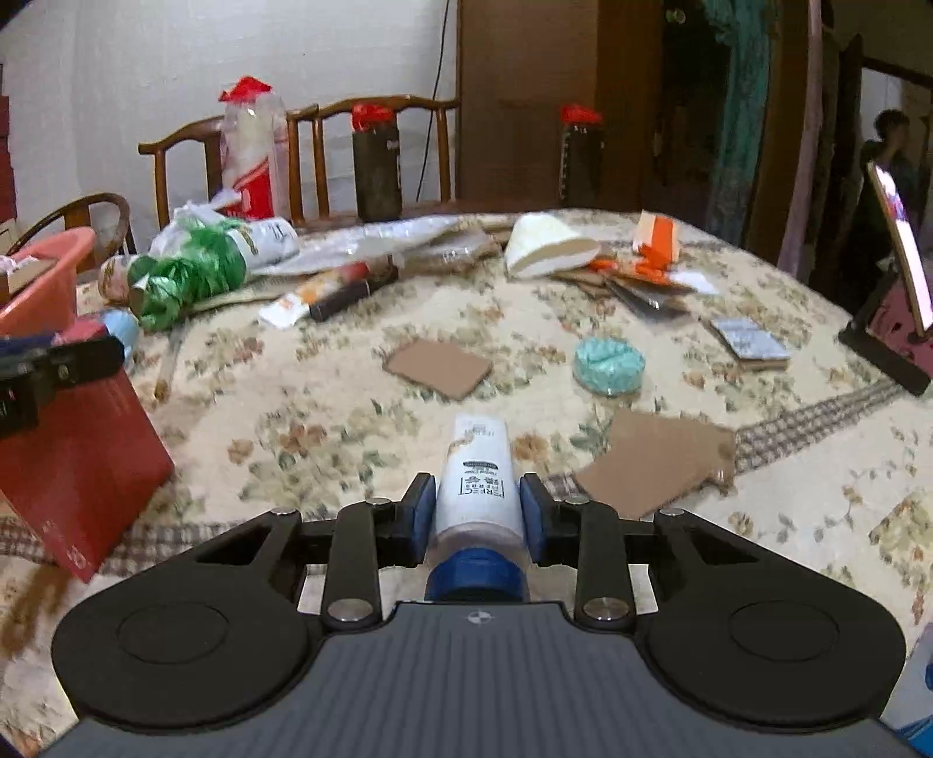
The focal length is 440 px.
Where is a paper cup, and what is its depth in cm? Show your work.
Pixel: (548, 245)
Edge pixels: (504, 252), (580, 234)
Size in pixels = √((580 − 504)² + (252 − 234)²) = 78 px
Actual size ≈ 7.5 cm
Depth = focal length × actual size ÷ size in pixels = 440 × 7.5 ÷ 78 = 42.3 cm
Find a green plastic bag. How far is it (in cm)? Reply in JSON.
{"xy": [186, 273], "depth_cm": 32.8}
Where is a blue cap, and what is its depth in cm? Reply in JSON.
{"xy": [476, 574], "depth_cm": 9.5}
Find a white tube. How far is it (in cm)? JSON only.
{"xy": [479, 484], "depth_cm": 12.3}
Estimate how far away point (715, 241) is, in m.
0.555
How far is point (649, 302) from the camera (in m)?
0.328
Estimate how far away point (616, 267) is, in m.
0.392
